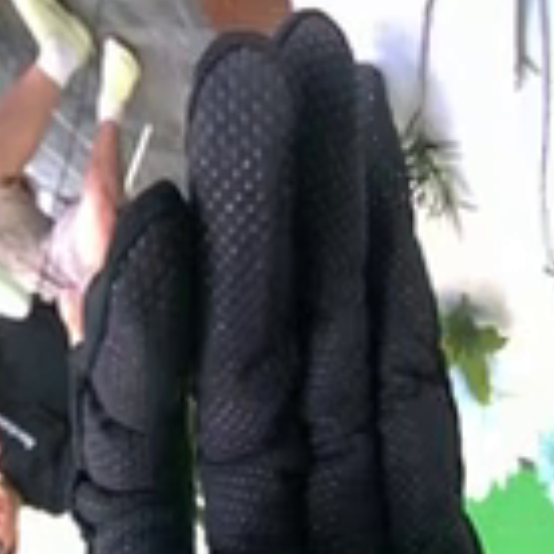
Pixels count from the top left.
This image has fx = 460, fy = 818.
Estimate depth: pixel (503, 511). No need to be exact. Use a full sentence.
The camera is separated from pixel (503, 511) by 113cm.
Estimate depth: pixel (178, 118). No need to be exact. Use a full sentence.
The camera is separated from pixel (178, 118) by 188cm.
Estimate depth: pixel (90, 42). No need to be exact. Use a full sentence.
The camera is separated from pixel (90, 42) by 163cm.
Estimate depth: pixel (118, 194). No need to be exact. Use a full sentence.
The camera is separated from pixel (118, 194) by 159cm.
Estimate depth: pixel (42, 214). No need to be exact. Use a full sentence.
The camera is separated from pixel (42, 214) by 164cm.
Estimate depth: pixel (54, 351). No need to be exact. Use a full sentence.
The camera is separated from pixel (54, 351) by 173cm.
